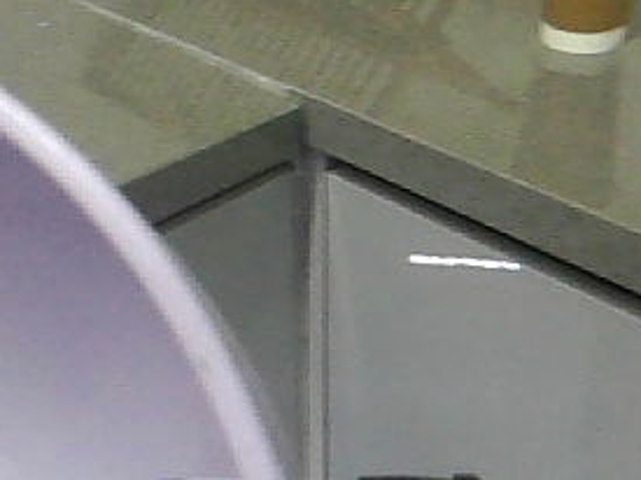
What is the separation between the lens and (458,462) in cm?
88.0

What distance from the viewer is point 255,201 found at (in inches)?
31.57

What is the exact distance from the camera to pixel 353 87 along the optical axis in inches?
33.32

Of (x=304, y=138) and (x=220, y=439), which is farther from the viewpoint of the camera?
(x=304, y=138)

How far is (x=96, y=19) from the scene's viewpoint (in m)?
0.969

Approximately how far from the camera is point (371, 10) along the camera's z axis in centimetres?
96.8

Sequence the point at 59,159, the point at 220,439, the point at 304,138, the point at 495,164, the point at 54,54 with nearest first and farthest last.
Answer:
the point at 59,159
the point at 220,439
the point at 495,164
the point at 304,138
the point at 54,54

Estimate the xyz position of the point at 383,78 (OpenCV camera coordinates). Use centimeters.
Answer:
(4.7, -12.0, 85.6)

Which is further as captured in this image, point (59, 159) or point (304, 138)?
point (304, 138)

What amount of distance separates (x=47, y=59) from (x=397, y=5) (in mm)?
292

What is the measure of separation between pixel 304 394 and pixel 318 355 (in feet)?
0.141

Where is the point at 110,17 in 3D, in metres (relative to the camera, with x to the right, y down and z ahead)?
(-0.176, -0.187, 0.972)

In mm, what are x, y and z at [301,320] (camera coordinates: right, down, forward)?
(-15, 64, 914)

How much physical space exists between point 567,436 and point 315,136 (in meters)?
0.275

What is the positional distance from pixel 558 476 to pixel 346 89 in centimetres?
31.4

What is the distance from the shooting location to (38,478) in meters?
0.158

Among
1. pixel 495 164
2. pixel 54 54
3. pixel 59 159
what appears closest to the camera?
pixel 59 159

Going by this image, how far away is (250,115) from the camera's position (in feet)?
2.695

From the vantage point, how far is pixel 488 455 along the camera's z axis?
0.851m

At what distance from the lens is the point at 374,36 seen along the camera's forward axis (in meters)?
0.922

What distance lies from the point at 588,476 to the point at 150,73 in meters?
0.436
